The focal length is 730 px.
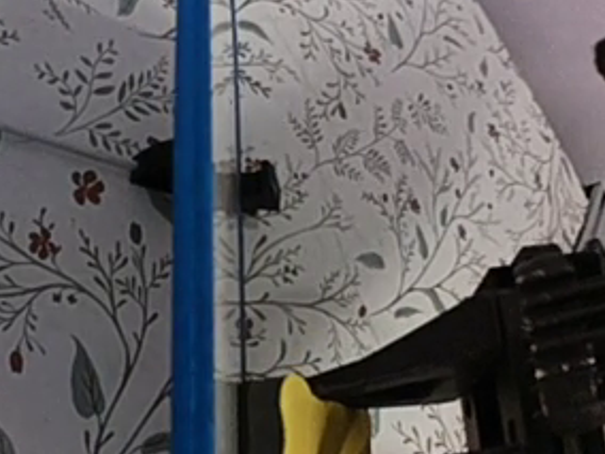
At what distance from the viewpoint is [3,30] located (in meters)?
0.293

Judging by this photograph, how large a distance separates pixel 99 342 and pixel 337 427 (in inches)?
4.08

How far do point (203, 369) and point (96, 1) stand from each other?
0.964ft

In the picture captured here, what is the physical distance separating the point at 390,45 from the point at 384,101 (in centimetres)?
6.3

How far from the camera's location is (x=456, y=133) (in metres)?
0.564

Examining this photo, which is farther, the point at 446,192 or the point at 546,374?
the point at 446,192

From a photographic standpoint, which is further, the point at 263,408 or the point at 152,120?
the point at 152,120

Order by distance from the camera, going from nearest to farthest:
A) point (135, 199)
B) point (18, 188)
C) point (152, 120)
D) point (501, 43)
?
1. point (18, 188)
2. point (135, 199)
3. point (152, 120)
4. point (501, 43)

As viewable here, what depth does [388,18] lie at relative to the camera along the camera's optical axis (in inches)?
21.73

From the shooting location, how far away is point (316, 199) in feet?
1.333

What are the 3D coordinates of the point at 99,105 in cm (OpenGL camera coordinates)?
(-9.2, 5.6, -31.8)

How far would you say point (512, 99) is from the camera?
2.225ft

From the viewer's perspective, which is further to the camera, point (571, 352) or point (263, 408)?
point (263, 408)

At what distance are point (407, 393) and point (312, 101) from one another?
9.07 inches

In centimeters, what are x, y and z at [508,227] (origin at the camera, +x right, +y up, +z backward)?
(16.7, 0.1, -57.6)

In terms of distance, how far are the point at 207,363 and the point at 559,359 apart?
0.083m

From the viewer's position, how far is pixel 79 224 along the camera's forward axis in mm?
290

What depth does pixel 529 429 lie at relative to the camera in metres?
0.207

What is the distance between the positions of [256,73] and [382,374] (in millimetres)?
232

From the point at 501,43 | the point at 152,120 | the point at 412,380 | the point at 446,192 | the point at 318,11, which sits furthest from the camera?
the point at 501,43

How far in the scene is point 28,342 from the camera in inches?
10.04

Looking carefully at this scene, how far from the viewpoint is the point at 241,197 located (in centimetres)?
35.0

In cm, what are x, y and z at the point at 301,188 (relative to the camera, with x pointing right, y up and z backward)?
(-0.1, 2.1, -40.1)
